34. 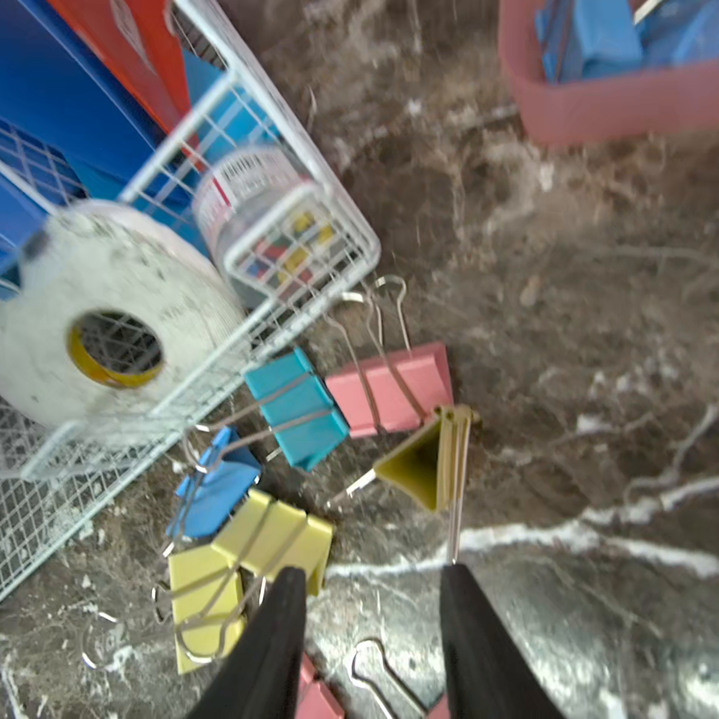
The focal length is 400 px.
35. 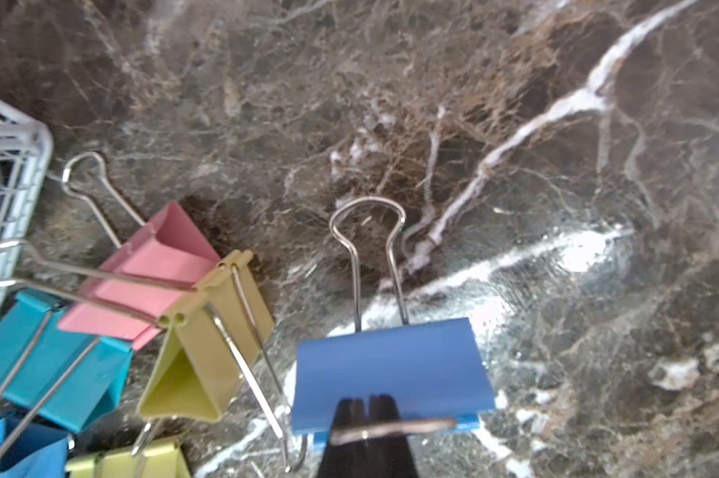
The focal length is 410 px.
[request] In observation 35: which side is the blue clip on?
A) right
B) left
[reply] B
